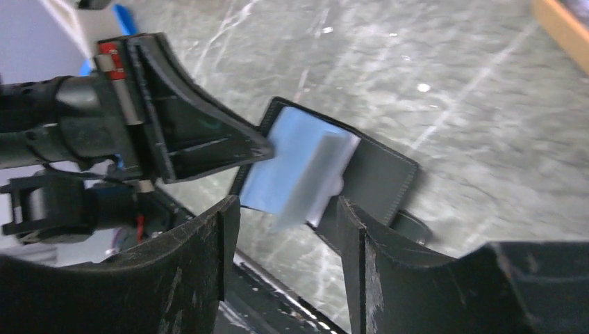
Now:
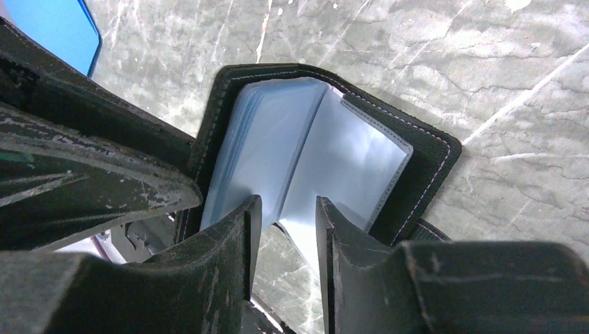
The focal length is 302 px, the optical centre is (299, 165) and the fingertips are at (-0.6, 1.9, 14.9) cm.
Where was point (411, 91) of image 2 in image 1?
[381, 129]
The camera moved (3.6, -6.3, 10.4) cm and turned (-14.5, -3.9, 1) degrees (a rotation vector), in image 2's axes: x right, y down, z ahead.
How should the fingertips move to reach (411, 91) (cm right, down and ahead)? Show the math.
In image 1: (381, 129)
Lens distortion: small
With the camera's turn undone = (381, 129) rotated by (14.5, 3.9, -1) degrees = (409, 44)
Disparity in y = 44 - 91 = -47 px
Pixels from centre = 44 - 165 = -121 px
Depth = (focal length * move down - pixels from centre * move ahead) / disparity = (302 * (-6.3) - (-121) * 10.4) / (-47) = (-1902.6 - (-1258.4)) / (-47) = -644.2 / (-47) = 13.7 cm
Right of the camera = (x - centre x) * depth / focal length = (411 - 299) * 13.7 / 302 = 5.1 cm
Down from the camera = (y - centre y) * depth / focal length = (91 - 165) * 13.7 / 302 = -3.4 cm
From the fingertips = (right, down, depth) - fingertips = (5.1, -3.4, 13.7) - (-0.6, 1.9, 14.9) = (5.7, -5.3, -1.2) cm
Between the fingers? no
